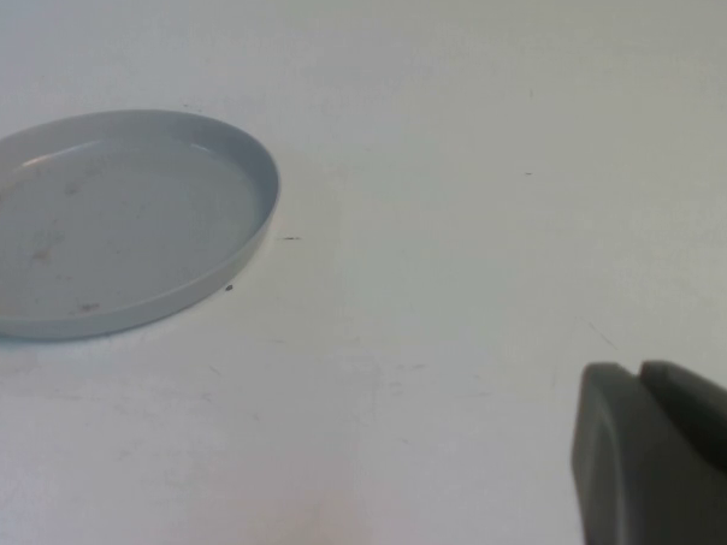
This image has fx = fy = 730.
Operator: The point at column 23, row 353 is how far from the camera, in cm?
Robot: around 31.8 cm
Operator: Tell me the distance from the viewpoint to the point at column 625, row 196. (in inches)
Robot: around 15.5 in
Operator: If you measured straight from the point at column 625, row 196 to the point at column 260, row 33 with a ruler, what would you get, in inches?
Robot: around 12.9 in
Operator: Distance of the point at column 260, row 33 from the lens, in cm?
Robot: around 58.4 cm
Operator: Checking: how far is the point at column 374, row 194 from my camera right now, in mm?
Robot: around 403 mm
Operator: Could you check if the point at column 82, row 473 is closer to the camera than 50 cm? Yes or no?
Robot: yes
